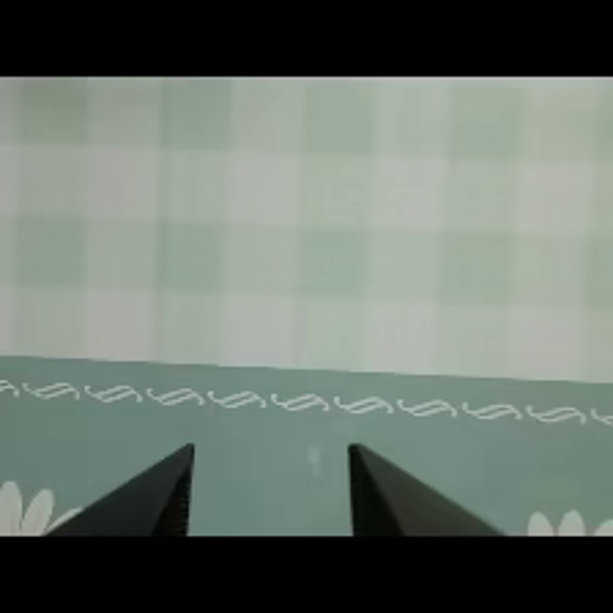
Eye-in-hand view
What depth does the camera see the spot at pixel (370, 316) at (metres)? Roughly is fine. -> It's roughly 0.36 metres from the lens.
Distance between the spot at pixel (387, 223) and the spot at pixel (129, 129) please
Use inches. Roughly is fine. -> It's about 6 inches.
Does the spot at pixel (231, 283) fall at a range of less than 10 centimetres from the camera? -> No.
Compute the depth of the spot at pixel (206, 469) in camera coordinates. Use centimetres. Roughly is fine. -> 36 centimetres from the camera.
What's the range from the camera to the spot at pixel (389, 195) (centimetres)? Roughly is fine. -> Maybe 35 centimetres.
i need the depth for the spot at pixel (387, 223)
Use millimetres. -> 354 millimetres, roughly.
